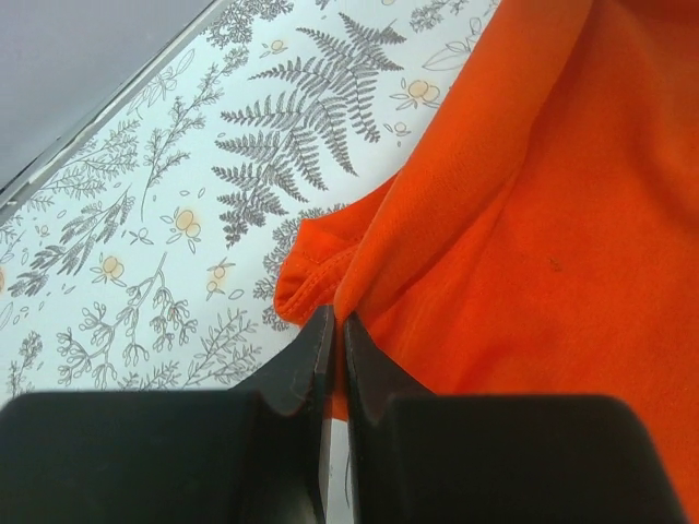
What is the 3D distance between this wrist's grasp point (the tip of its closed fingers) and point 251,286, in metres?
0.098

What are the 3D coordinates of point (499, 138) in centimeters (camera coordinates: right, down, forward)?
(5.4, -4.3, 14.5)

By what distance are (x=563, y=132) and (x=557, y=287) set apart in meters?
0.062

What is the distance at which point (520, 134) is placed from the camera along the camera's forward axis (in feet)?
0.492

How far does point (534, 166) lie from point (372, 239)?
7.9cm

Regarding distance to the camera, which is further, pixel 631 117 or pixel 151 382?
pixel 151 382

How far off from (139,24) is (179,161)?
0.385 feet

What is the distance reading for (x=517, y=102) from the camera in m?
0.143

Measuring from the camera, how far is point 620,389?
15.2 cm

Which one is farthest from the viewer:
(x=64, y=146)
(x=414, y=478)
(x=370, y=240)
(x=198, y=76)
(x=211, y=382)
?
(x=64, y=146)

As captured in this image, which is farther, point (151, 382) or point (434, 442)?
point (151, 382)

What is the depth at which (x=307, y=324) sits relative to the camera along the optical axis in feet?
0.406

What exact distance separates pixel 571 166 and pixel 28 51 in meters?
0.329

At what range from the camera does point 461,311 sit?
0.556ft

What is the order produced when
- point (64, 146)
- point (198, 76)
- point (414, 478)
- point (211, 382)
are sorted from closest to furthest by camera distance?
point (414, 478)
point (211, 382)
point (198, 76)
point (64, 146)

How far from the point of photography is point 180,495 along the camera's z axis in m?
0.029

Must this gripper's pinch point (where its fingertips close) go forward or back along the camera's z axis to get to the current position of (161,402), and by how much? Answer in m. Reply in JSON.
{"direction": "back", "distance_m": 0.116}

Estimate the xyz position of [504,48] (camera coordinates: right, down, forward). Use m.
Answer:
(0.055, -0.073, 0.142)

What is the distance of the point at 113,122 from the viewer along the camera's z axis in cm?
29.5

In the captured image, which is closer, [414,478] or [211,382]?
[414,478]

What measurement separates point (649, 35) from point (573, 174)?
62 millimetres

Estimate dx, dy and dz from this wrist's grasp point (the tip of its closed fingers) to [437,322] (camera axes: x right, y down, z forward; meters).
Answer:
(0.039, 0.004, 0.017)

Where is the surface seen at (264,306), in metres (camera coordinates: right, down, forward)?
(-0.041, 0.021, 0.230)

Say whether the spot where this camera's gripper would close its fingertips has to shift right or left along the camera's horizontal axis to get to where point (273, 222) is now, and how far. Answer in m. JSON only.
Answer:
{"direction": "left", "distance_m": 0.036}

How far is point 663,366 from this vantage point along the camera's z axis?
0.491 feet

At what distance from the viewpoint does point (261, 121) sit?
259 millimetres

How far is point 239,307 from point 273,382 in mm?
158
